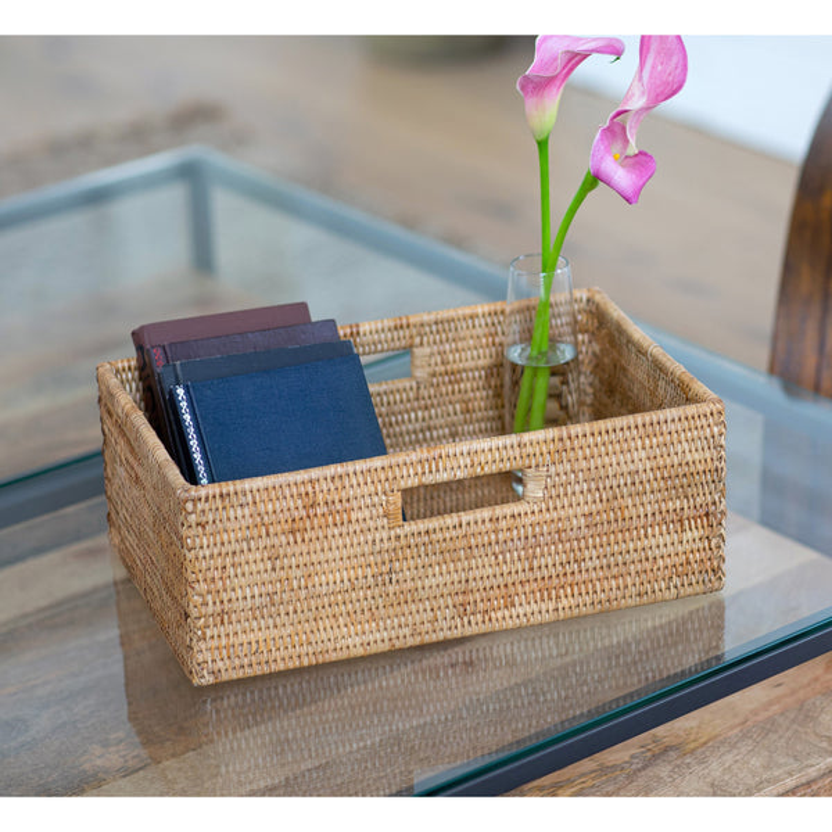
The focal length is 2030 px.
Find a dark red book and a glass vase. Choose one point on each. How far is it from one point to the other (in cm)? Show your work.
Dark red book: pixel (197, 332), depth ≈ 148.7 cm
Glass vase: pixel (540, 348), depth ≈ 154.0 cm
Gap in the image plane ≈ 25.5 cm
Depth gap = 154.0 - 148.7 = 5.3 cm
Straight-line distance = sqrt(gap in the image plane^2 + depth gap^2) = sqrt(25.5^2 + 5.3^2) = 26.0 cm
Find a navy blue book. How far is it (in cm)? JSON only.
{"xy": [279, 419], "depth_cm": 142.6}
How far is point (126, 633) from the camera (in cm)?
151.4
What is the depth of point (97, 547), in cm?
162.1
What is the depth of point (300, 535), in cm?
137.3
